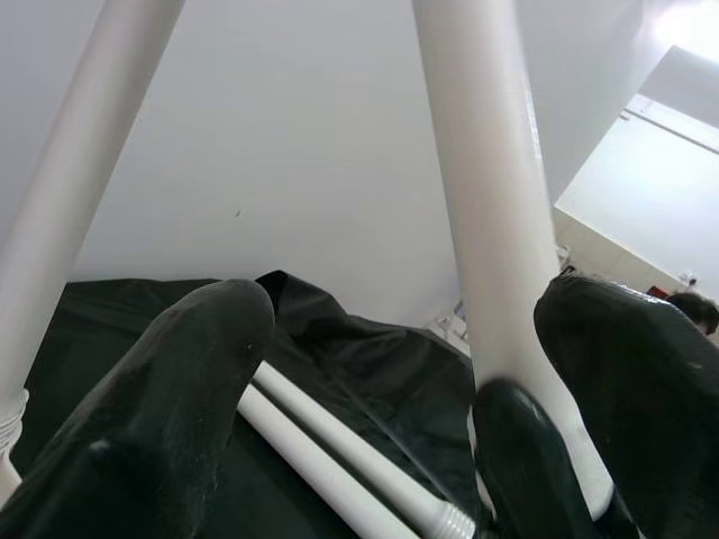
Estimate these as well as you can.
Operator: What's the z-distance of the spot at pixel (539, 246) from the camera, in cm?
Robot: 12.5 cm
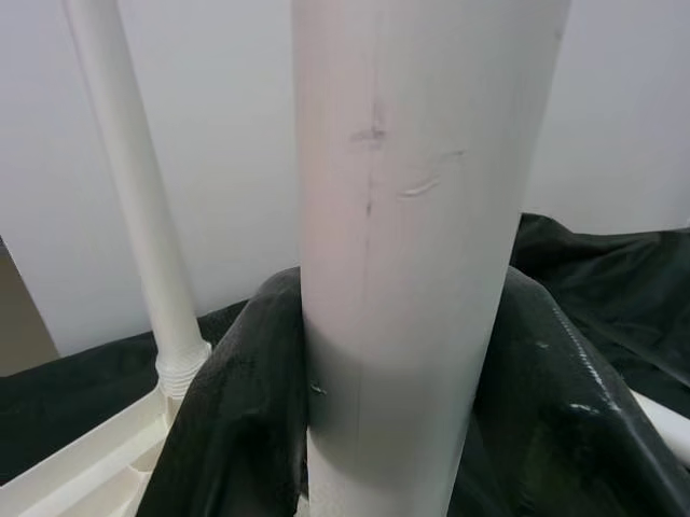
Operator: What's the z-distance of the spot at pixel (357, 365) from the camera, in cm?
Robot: 6.8 cm
